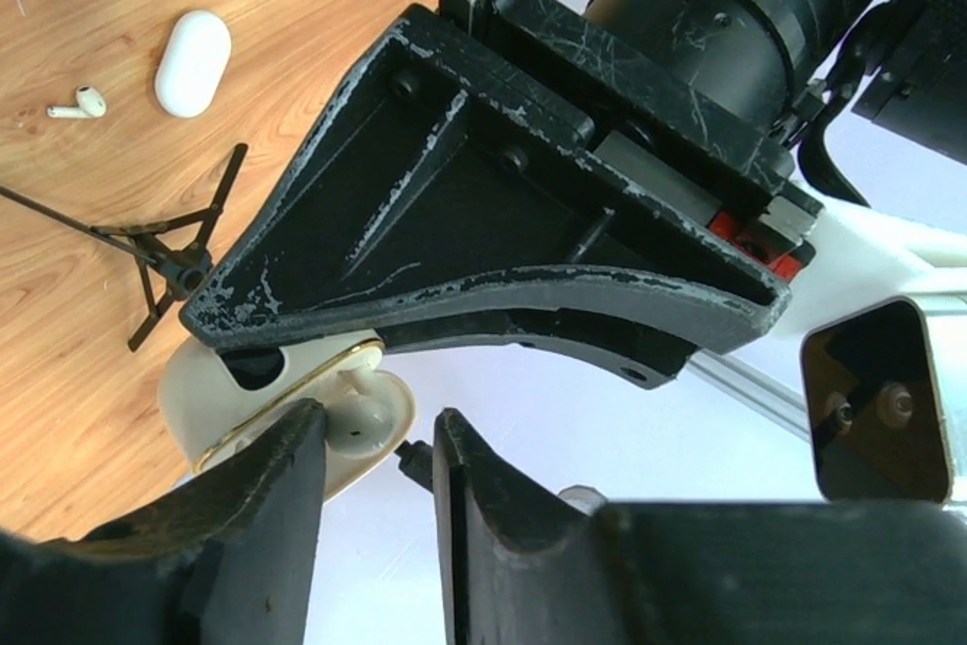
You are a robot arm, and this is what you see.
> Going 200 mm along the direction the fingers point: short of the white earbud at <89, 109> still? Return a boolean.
True
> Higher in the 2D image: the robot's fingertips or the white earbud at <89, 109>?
The white earbud at <89, 109>.
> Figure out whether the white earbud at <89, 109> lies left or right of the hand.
Left.
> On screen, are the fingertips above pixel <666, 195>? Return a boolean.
False.
